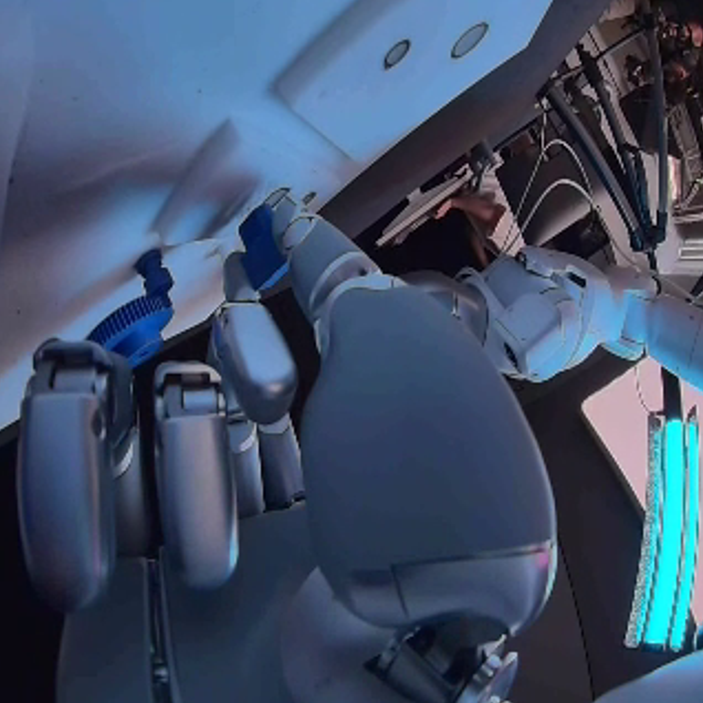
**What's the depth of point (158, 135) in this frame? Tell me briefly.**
The camera depth at point (158, 135) is 6.3 centimetres.

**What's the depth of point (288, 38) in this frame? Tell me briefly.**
The camera depth at point (288, 38) is 6.6 centimetres.

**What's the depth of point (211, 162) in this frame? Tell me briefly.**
The camera depth at point (211, 162) is 8.5 centimetres.

